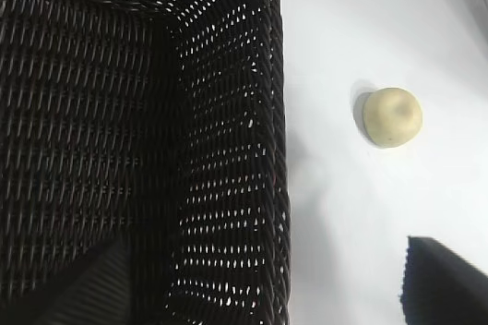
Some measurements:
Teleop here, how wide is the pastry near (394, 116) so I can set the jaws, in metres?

approximately 0.079m

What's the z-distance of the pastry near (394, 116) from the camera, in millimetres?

approximately 612mm

